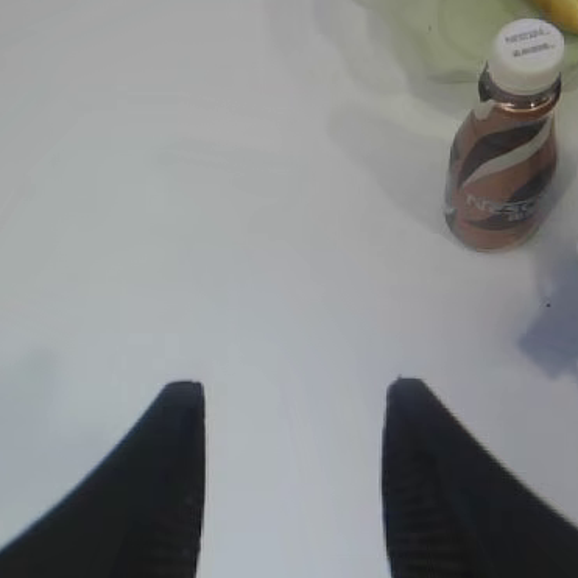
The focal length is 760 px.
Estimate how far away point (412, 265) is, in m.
0.474
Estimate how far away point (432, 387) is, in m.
0.440
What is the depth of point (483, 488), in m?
0.086
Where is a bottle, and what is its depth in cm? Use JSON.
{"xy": [503, 153], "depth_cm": 38.2}
